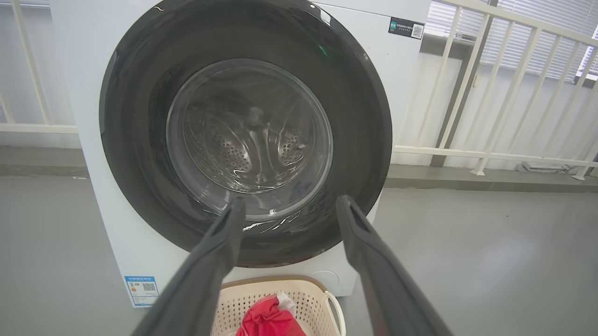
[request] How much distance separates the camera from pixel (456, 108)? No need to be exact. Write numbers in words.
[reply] Five feet.
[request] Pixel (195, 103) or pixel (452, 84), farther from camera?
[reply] Pixel (452, 84).
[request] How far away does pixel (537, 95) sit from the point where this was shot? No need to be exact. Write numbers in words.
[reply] Four feet.
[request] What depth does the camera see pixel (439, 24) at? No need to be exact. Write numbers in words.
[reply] Four feet.
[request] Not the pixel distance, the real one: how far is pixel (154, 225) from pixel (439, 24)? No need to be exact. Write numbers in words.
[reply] Five feet.
